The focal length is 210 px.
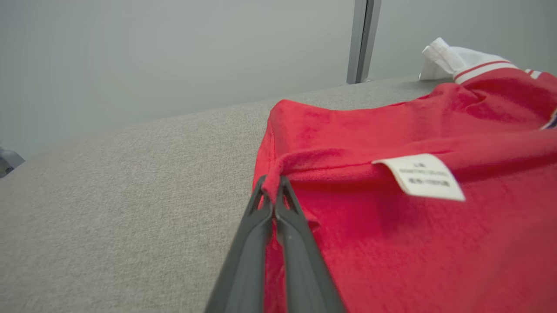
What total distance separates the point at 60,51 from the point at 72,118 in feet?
0.533

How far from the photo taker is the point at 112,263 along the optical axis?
13.7cm

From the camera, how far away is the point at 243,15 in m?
0.429

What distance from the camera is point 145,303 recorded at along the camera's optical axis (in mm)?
117

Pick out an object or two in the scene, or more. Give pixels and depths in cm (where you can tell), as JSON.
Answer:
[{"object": "grey cloth-covered counter", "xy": [130, 195], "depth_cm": 18.1}, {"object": "white rectangular label", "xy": [420, 176]}, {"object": "white red-striped sleeve", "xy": [452, 58], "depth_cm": 22.4}, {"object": "red fabric jersey", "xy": [391, 252]}]

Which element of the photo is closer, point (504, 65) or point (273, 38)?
point (504, 65)

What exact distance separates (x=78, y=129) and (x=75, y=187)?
1.414ft

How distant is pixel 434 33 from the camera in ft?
1.706

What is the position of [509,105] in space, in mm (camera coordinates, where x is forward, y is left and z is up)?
(188, -217, 43)

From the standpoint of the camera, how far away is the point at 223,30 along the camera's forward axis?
0.438m

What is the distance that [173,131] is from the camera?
26.4 centimetres

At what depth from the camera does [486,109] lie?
0.631 ft

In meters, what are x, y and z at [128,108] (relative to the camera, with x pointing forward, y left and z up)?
(0.501, 0.347, 0.100)

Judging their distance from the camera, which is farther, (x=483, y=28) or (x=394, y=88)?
(x=483, y=28)

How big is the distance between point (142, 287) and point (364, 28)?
59.6cm

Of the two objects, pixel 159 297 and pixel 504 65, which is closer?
pixel 159 297

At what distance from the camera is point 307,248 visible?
6.5 cm

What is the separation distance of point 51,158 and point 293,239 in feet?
1.146
